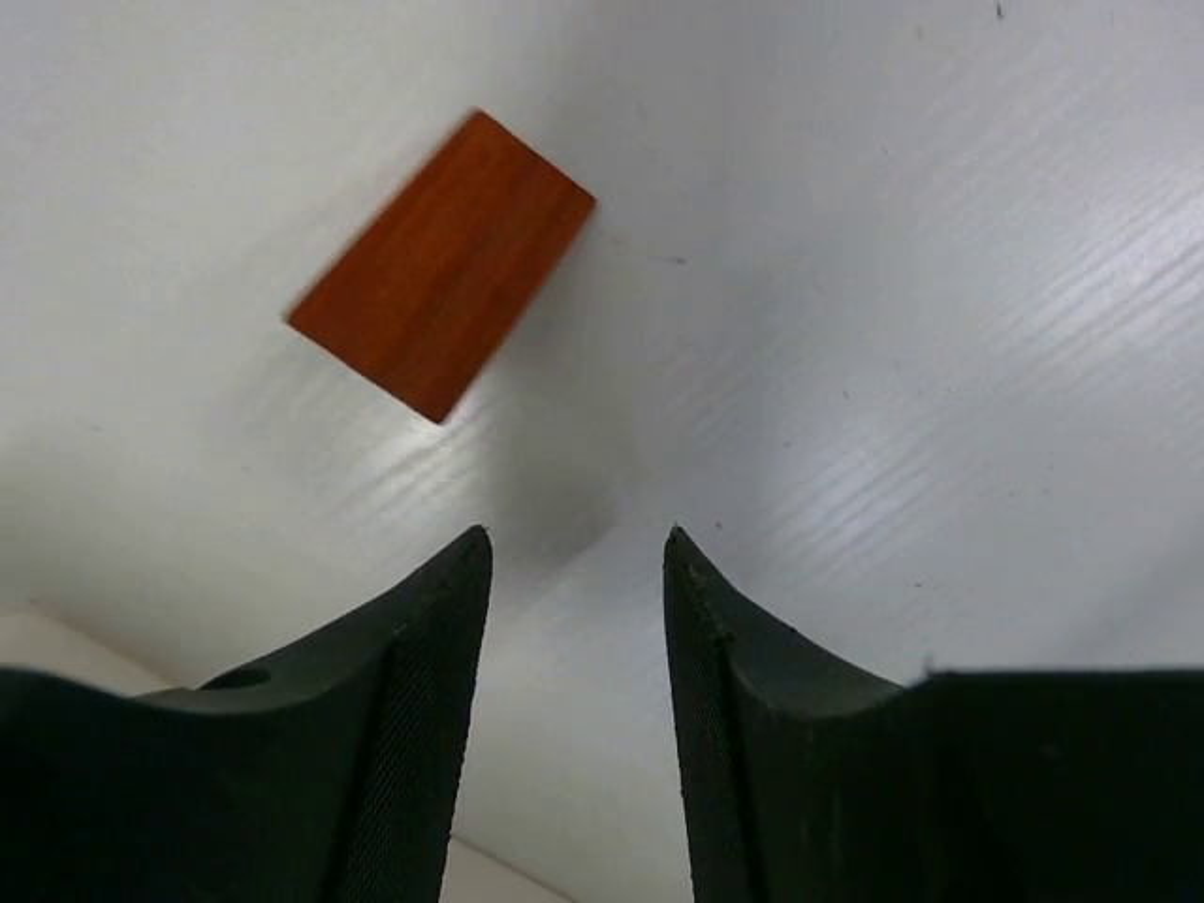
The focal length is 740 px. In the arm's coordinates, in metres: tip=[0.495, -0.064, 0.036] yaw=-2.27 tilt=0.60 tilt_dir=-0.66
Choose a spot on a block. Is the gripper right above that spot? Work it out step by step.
Block: at (424, 296)
Where the gripper would land: (578, 506)
Offset right in the picture ≈ -0.026 m
Offset up in the picture ≈ 0.048 m
Picture right, in the arm's axes = (cos(yaw), sin(yaw)) = (cos(-2.27), sin(-2.27)) = (-0.644, -0.765)
Picture up, in the arm's axes = (-sin(yaw), cos(yaw)) = (0.765, -0.644)
Move = offset right * picture right + offset up * picture up = -0.026 * (-0.644, -0.765) + 0.048 * (0.765, -0.644) = (0.053, -0.011) m
Target = tip + move = (0.495, -0.064) + (0.053, -0.011) = (0.548, -0.075) m
Length of the move = sqrt(0.053^2 + (-0.011)^2) = 0.054 m
Lined up (within 0.02 m)? 0.054 >= 0.02, so no
